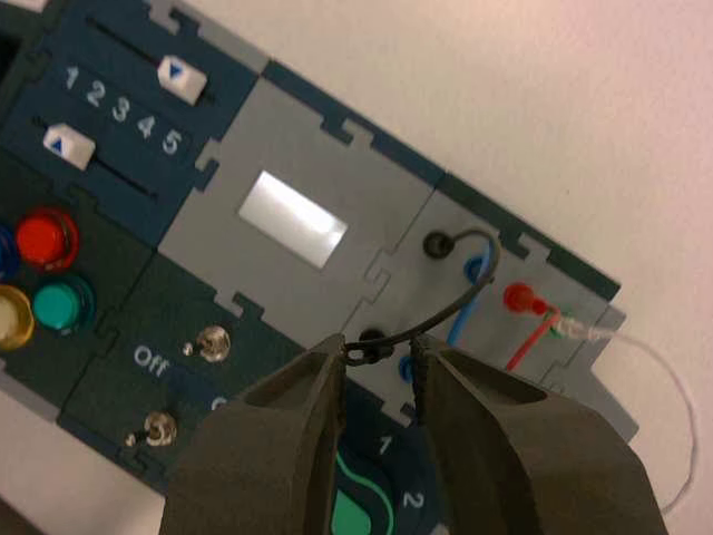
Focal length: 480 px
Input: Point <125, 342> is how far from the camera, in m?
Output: 0.238 meters
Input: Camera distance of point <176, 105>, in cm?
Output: 22.8 centimeters
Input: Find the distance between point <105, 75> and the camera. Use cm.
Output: 22.9 centimeters
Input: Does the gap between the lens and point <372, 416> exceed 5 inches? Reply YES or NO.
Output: YES
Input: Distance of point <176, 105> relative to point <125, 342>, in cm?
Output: 12.1 centimeters
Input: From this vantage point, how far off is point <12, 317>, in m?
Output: 0.233 meters
